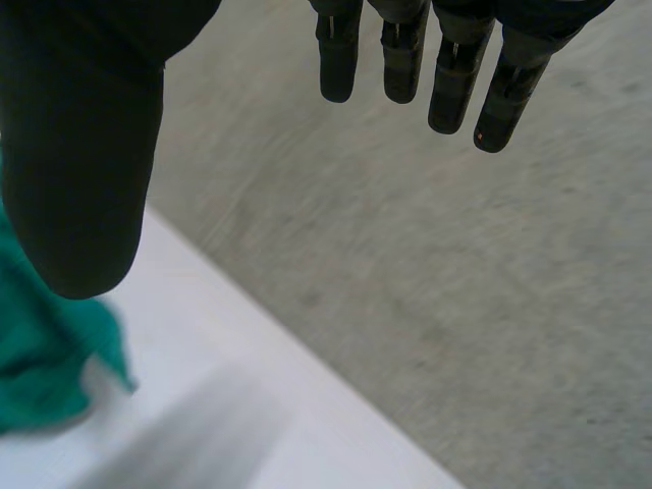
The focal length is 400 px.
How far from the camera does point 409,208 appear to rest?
0.621m

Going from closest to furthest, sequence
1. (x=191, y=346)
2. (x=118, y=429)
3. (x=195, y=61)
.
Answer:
(x=118, y=429) → (x=191, y=346) → (x=195, y=61)

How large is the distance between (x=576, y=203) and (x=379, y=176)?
0.281m

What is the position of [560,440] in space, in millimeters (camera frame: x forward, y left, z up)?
(593, -356, -298)

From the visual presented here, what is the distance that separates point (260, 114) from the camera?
2.188ft

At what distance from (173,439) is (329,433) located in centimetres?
22.6

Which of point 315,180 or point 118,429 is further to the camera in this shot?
point 315,180

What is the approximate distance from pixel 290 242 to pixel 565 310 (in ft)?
1.402

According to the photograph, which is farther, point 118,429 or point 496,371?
point 496,371

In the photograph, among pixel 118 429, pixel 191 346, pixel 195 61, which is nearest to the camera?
pixel 118 429

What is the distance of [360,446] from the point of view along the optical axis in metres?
0.567

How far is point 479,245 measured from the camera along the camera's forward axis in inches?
23.60

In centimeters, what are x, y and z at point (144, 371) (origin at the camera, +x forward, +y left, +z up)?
(43.7, 19.5, -14.3)

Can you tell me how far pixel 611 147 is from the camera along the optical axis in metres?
0.546

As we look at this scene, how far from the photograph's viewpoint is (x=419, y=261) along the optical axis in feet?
2.044

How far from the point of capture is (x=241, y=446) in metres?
0.457

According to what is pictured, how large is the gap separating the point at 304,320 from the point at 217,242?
7.98 inches

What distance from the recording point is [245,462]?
0.446 meters

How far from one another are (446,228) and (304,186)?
0.770 ft

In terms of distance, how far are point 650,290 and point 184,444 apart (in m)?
0.626

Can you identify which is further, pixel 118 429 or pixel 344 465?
pixel 344 465

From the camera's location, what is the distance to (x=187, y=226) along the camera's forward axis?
716mm

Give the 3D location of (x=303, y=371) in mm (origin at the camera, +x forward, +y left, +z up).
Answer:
(623, 30, -202)
